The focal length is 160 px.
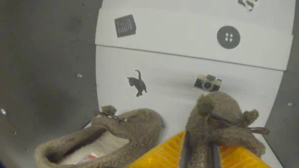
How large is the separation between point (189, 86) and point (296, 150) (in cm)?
20.6

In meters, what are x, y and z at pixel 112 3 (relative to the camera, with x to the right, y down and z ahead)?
(-0.076, -0.154, 0.244)

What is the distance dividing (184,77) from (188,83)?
0.01 m

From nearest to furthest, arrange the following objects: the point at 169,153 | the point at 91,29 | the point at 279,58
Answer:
the point at 169,153, the point at 279,58, the point at 91,29

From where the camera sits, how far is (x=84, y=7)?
0.21m

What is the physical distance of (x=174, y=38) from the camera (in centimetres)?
23.3

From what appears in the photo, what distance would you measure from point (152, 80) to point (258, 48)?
0.18 metres

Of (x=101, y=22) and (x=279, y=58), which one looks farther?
(x=101, y=22)

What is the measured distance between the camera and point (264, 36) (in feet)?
0.62

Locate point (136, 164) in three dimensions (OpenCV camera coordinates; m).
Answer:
(-0.014, 0.065, 0.102)

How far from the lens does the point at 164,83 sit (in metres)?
0.26

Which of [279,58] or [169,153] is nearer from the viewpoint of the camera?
[169,153]

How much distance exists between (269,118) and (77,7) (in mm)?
389

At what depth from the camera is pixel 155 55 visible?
25.0cm

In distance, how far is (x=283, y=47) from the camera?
18.3cm

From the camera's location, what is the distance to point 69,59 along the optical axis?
0.22 m

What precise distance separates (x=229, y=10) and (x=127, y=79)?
0.693ft

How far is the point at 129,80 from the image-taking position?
278 millimetres

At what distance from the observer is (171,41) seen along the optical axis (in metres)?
0.24

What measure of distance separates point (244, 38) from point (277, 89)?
0.12m

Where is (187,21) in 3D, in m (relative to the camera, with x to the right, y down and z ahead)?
(0.053, -0.108, 0.219)

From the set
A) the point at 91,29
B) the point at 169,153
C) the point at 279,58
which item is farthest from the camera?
the point at 91,29

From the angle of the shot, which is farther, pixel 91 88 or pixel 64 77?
pixel 91 88
